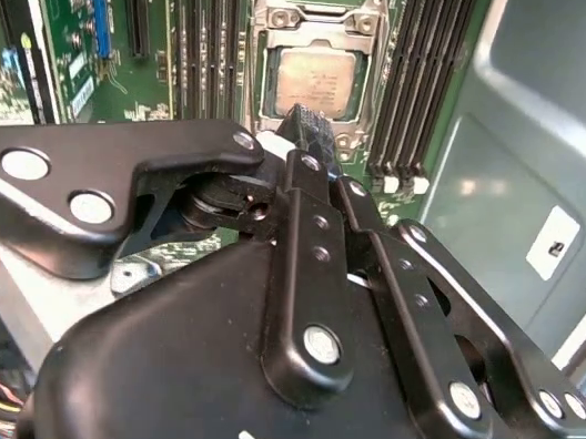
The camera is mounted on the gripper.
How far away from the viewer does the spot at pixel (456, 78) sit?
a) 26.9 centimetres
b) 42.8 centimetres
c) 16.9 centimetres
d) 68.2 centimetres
a)

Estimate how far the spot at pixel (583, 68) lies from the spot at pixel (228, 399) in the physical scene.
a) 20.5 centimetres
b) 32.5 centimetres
a)

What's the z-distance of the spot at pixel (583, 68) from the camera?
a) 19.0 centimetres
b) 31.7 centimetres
a)

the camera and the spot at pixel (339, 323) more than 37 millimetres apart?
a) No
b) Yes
b)

